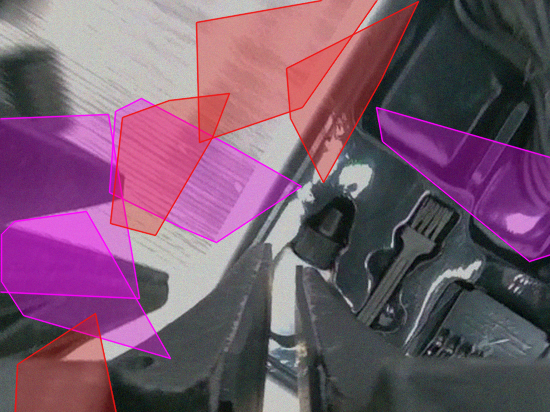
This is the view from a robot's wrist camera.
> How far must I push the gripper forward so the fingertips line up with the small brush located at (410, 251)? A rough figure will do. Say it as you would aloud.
thirty-six millimetres
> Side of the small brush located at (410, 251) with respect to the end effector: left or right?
right
